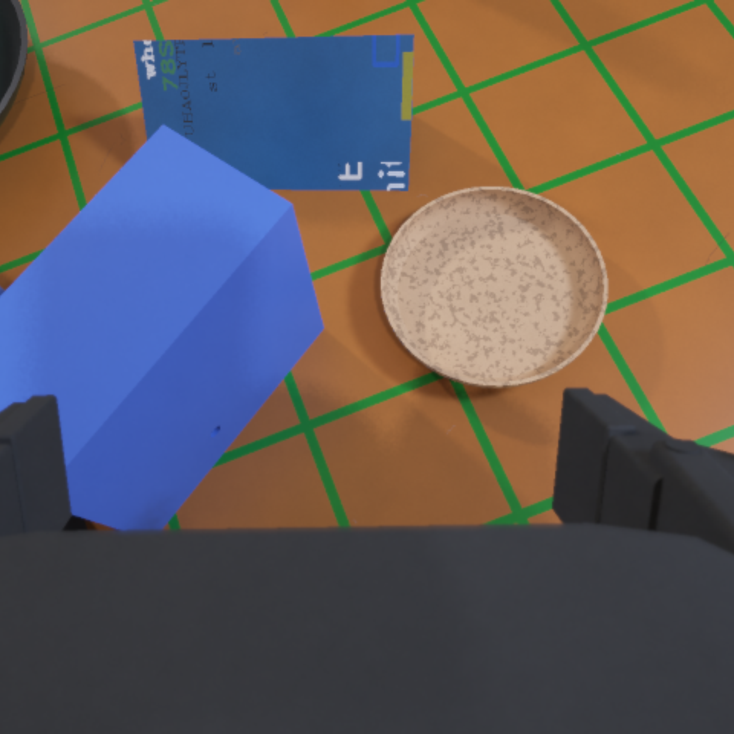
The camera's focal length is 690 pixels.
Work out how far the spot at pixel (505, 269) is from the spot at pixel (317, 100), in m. 0.099 m
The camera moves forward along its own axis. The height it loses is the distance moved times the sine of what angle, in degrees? 70°
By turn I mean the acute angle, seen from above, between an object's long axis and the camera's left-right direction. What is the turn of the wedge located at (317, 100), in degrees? 3°
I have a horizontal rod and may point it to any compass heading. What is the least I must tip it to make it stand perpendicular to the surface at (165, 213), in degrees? 90°
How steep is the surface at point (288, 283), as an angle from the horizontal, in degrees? 90°
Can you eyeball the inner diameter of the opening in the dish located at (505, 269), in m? 0.078 m
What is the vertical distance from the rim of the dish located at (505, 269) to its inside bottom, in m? 0.009 m
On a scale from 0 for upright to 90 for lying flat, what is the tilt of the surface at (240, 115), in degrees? 42°
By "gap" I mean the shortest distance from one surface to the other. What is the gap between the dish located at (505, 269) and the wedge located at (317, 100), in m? 0.019 m
